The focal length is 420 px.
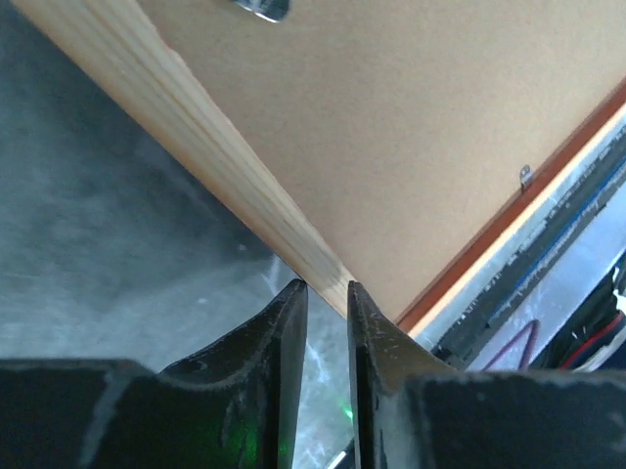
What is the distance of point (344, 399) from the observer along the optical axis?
28.0 cm

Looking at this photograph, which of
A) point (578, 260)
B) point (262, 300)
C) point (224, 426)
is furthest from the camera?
point (578, 260)

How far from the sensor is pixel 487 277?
1.067 feet

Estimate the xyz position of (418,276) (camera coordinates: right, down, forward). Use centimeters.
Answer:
(5.6, 2.2, 22.0)

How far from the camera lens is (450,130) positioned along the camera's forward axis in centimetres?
16.6

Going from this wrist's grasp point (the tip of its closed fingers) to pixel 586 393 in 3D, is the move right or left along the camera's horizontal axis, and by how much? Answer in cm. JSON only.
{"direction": "right", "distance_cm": 1.6}

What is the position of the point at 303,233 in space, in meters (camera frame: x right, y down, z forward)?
(-0.002, 0.000, 0.129)

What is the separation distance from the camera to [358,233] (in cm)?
16.8

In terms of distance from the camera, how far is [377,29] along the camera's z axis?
11.8cm

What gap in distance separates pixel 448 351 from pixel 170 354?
270 mm

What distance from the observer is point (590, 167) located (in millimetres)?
334

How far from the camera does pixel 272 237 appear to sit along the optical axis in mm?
122

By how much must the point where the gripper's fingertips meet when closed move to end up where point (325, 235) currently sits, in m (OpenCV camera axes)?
(0.000, -0.018, 0.007)

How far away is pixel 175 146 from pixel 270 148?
0.116ft

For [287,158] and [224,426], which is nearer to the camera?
[224,426]

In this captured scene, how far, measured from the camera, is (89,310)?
12.1cm

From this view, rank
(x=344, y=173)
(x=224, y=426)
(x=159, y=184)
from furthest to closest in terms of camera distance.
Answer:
(x=344, y=173) > (x=159, y=184) > (x=224, y=426)

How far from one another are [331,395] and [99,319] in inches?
6.77

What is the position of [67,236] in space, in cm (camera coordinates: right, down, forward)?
(-5.9, 0.1, 10.6)

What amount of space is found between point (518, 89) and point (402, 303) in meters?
0.12

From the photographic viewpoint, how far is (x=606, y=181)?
0.37 metres

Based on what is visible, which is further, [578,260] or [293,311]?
[578,260]

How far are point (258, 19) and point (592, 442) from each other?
0.10 m

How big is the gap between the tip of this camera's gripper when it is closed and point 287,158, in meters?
0.05

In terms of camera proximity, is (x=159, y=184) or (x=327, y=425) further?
(x=327, y=425)

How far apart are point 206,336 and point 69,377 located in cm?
12.8

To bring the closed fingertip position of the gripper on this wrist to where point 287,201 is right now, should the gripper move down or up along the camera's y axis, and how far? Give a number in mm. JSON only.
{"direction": "up", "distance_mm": 27}
